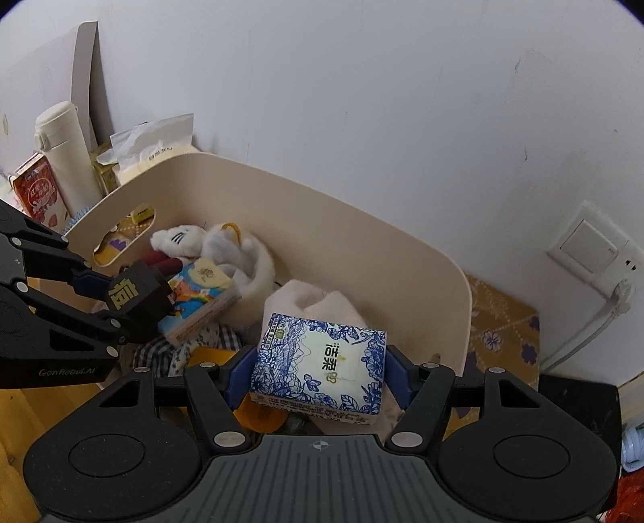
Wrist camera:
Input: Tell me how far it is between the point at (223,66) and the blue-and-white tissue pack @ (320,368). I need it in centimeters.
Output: 40.1 cm
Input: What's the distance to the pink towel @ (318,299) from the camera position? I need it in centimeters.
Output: 20.4 cm
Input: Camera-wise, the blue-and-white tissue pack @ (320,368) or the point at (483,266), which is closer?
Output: the blue-and-white tissue pack @ (320,368)
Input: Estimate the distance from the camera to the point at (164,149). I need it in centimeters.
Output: 35.2 cm
